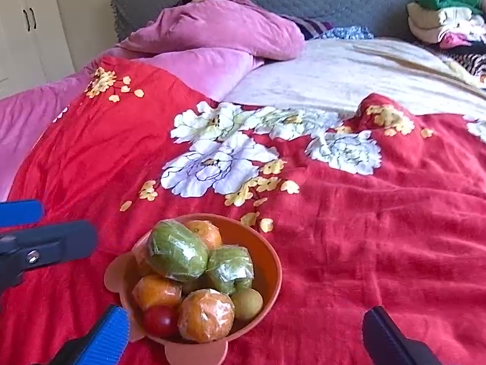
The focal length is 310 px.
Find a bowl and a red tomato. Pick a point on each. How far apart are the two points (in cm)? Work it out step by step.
Bowl: at (191, 359), depth ≈ 20.2 cm
Red tomato: at (161, 318), depth ≈ 21.7 cm
Gap across the image ≈ 3.6 cm
Depth gap = 21.7 − 20.2 = 1.5 cm
Straight-line distance = √(gap across the image² + depth gap²) = √(3.6² + 1.5²) = 3.9 cm
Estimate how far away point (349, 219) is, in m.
0.288
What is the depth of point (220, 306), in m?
0.206
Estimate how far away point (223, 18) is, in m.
0.790
